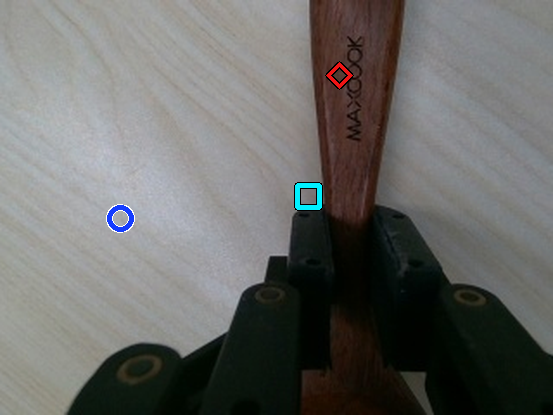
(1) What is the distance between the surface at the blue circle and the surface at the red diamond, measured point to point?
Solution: approximately 8 cm
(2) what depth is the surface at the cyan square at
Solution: approximately 11 cm
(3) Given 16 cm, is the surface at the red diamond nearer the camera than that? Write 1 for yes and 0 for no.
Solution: 1
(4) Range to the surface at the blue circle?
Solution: approximately 12 cm
